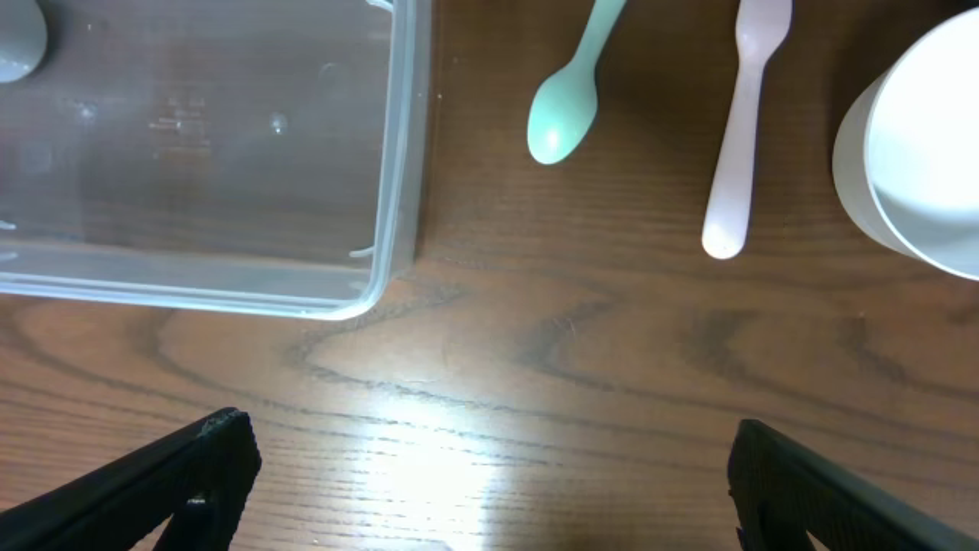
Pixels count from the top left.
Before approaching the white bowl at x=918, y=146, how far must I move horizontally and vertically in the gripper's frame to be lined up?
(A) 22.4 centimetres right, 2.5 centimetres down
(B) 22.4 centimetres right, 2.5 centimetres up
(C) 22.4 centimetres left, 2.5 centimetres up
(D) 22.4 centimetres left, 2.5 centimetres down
(B)
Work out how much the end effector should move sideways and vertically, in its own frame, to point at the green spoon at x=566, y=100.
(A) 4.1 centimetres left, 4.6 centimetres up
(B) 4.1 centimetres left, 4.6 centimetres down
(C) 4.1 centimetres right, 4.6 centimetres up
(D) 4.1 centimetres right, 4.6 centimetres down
(C)
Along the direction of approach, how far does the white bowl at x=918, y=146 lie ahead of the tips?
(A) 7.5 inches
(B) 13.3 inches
(A)
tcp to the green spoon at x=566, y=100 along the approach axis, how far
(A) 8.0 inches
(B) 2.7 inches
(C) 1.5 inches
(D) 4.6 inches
(A)
